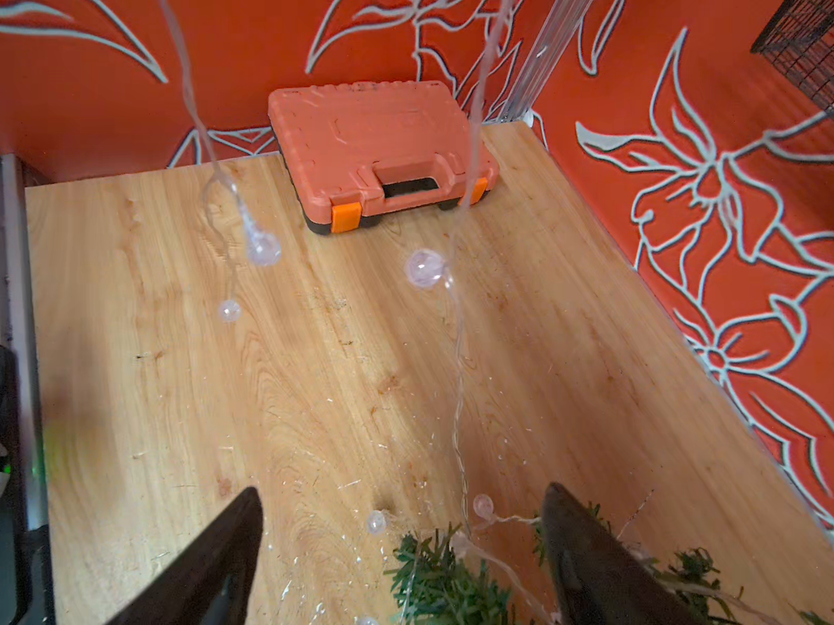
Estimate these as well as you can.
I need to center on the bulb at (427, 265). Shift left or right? right
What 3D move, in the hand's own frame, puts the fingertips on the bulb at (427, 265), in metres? Go 0.026 meters right, 0.071 meters down and 0.360 meters forward.
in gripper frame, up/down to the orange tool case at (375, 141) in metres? Roughly 0.062 meters up.
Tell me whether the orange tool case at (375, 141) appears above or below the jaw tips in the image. The orange tool case at (375, 141) appears above the jaw tips in the image.
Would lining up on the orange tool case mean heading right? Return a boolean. false
